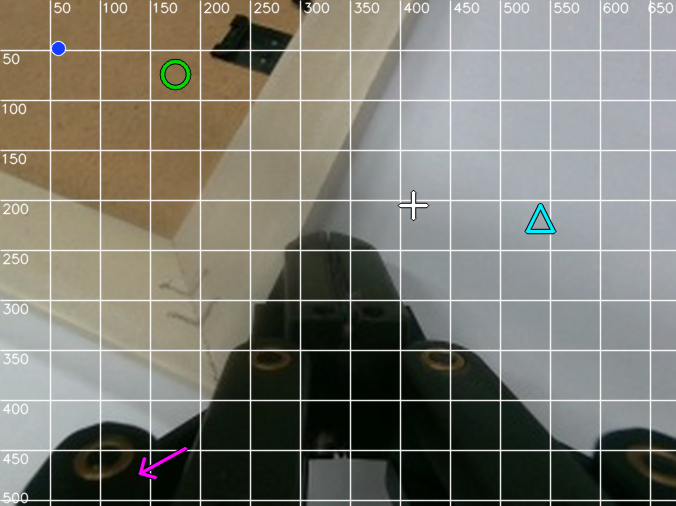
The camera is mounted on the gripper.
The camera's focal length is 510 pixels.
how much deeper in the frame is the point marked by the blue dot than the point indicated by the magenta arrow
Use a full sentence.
Measured from the camera, the point marked by the blue dot sits behind the point indicated by the magenta arrow by 10.1 centimetres.

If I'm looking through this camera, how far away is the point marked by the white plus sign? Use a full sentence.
Seen from the camera, the point marked by the white plus sign lies at a depth of 14.4 centimetres.

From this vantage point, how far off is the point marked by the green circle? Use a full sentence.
The estimated depth of the point marked by the green circle from the camera is 14.9 centimetres.

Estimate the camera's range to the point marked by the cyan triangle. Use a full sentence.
Measured from the camera, the point marked by the cyan triangle is 14.5 centimetres away.

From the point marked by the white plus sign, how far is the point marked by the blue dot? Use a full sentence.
The point marked by the white plus sign and the point marked by the blue dot sit about 12.2 centimetres from each other.

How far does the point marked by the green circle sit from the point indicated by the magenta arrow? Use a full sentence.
The segment joining the point indicated by the magenta arrow and the point marked by the green circle has a length of 12.7 centimetres.

